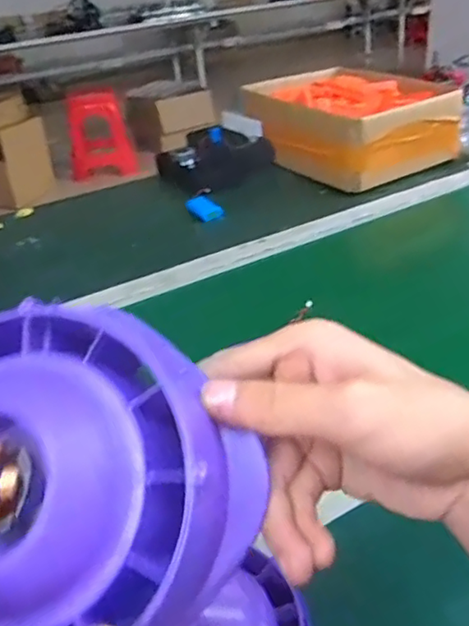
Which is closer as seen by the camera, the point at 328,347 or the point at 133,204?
the point at 328,347

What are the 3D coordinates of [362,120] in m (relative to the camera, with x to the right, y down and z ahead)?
(0.206, -0.310, 0.968)

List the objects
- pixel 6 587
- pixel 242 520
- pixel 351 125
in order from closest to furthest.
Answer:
pixel 6 587
pixel 242 520
pixel 351 125

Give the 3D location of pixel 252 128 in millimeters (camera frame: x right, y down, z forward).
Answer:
(36, -362, 1186)

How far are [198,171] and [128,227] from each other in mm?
223

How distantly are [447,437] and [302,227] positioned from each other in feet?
2.404

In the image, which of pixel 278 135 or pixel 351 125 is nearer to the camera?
pixel 351 125

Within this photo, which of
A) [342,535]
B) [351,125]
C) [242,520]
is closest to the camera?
[242,520]

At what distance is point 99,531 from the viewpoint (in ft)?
0.643

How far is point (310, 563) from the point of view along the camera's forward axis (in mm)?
214

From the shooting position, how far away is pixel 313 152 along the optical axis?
1.083 metres

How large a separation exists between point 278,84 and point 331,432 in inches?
44.74

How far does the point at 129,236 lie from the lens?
3.304 feet

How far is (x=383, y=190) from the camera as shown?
1.057 meters

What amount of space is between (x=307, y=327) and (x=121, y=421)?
87 mm

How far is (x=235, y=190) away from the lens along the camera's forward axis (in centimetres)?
114.0

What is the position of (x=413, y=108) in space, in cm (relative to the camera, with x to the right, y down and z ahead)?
(29.3, -33.4, 98.3)

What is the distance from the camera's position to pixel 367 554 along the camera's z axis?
14.68 inches

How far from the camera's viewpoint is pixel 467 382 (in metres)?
1.043

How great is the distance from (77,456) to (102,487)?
1.3 cm

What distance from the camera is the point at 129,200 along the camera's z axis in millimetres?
1121

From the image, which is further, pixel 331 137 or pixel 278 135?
pixel 278 135

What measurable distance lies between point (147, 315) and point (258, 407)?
0.937 metres
